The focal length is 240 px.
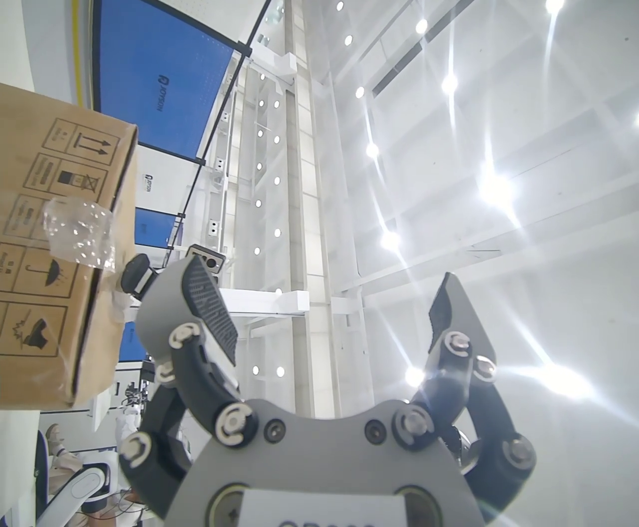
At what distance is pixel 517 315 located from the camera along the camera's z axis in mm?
3149

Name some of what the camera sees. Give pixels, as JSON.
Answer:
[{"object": "box", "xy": [40, 159]}]

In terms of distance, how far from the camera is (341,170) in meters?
5.55

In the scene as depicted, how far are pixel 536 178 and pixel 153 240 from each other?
5.85 m

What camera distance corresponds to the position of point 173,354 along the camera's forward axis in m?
0.08

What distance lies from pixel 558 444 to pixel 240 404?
449.5 centimetres

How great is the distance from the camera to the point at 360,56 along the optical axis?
4.96 metres

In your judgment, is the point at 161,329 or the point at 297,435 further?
the point at 161,329

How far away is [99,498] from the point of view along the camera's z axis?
127.1cm

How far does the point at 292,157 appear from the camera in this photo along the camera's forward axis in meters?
6.32

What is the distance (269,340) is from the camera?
6456 mm

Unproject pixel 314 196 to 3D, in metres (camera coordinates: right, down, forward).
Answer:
(-0.272, -1.711, 6.073)

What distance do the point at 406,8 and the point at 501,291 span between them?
5.34 m

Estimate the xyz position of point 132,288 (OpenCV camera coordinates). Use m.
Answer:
(-0.273, 0.035, 0.325)

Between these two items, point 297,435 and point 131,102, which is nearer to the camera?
point 297,435

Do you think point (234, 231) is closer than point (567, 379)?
No

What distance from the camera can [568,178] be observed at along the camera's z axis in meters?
2.73

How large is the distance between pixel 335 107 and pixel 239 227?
4012mm
